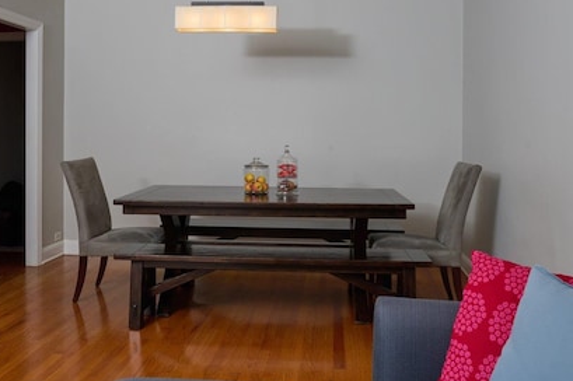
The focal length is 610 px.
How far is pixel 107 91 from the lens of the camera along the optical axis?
17.9ft

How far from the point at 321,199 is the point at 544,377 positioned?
93.4 inches

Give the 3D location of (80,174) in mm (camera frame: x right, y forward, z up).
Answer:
(-1403, 4044, 109)

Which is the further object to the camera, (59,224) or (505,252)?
(59,224)

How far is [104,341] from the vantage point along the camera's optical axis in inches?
131

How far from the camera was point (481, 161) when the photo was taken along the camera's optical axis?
468 cm

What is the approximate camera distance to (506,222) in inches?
160

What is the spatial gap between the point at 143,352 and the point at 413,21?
11.8 ft

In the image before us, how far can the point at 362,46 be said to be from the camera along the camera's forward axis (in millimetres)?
5286

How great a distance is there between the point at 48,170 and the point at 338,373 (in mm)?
3461

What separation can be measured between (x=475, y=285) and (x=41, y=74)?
172 inches

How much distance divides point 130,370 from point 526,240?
92.0 inches

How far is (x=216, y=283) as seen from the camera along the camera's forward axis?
4.71 meters

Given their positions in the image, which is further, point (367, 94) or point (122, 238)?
point (367, 94)

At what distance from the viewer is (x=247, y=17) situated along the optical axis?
379 centimetres

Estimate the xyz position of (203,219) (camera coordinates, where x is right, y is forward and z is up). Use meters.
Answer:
(-0.77, 5.64, -0.27)

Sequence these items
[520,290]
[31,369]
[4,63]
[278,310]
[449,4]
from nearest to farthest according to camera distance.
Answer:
[520,290] → [31,369] → [278,310] → [449,4] → [4,63]

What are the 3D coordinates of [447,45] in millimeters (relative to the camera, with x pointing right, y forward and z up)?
(1383, 5246, 1251)

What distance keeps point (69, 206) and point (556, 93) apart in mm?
4231

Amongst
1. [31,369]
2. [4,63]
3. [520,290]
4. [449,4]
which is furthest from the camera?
[4,63]

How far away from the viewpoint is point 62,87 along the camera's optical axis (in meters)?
5.45

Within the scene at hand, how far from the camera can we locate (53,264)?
5.22 meters
